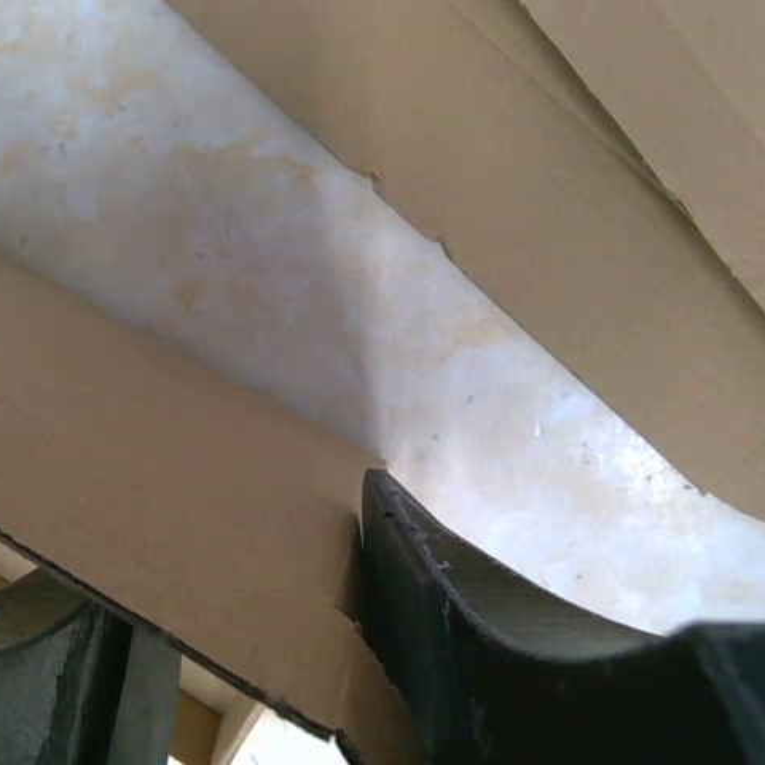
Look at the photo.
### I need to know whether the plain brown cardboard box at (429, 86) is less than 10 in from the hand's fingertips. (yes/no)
Yes.

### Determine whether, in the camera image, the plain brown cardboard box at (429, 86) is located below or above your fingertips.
Above.

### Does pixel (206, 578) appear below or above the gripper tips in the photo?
Below.

